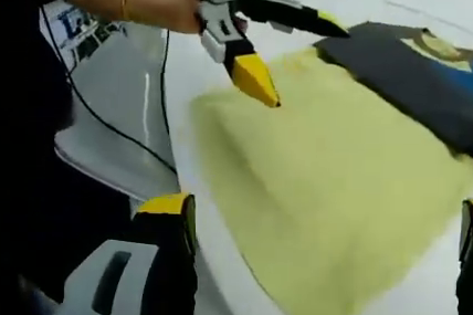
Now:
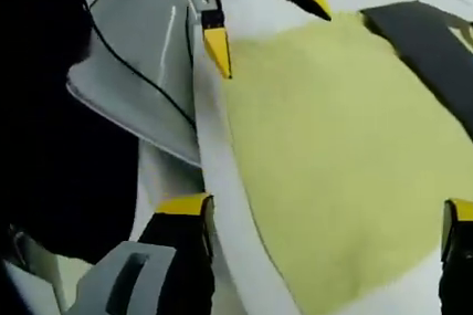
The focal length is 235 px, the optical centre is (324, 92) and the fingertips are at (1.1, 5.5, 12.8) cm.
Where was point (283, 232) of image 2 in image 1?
[269, 257]
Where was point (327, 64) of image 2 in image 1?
[289, 101]
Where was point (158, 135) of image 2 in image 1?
[147, 192]
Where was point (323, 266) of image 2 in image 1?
[315, 284]
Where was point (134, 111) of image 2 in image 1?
[122, 172]
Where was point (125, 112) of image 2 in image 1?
[113, 173]
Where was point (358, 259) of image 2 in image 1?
[350, 272]
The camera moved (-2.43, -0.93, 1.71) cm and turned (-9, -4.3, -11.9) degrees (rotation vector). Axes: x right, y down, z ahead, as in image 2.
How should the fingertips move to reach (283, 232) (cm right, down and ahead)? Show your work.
Same point in image 1: (269, 257)
Lens distortion: too large to triangulate
Estimated depth: about 16.9 cm
Right of the camera: about -3.4 cm
Down from the camera: about 11.7 cm
Offset = (right, down, depth) - fingertips = (-3.4, 11.7, 16.9) - (1.1, 5.5, 12.8) = (-4.5, 6.2, 4.1) cm
Would closing now pinch that exact spot? no
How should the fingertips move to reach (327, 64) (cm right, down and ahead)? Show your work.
Same point in image 1: (289, 101)
Lens distortion: small
Corrected for the turn = (289, 101) rotated by (9, 4.3, 11.9) degrees = (309, 59)
Disparity in x = 309 - 327 = -18 px
Pixels from centre = 309 - 324 = -15 px
Depth = (focal length * move right - pixels from centre * move ahead) / disparity = (235 * (-2.43) - (-15) * 1.71) / (-18) = (-571.05 - (-25.65)) / (-18) = -545.4 / (-18) = 30.3 cm
Right of the camera = (x - centre x) * depth / focal length = (327 - 324) * 30.3 / 235 = 0.4 cm
Down from the camera = (y - centre y) * depth / focal length = (64 - 92) * 30.3 / 235 = -3.6 cm
Offset = (right, down, depth) - fingertips = (0.4, -3.6, 30.3) - (1.1, 5.5, 12.8) = (-0.7, -9.1, 17.5) cm
Would closing now pinch that exact spot? no
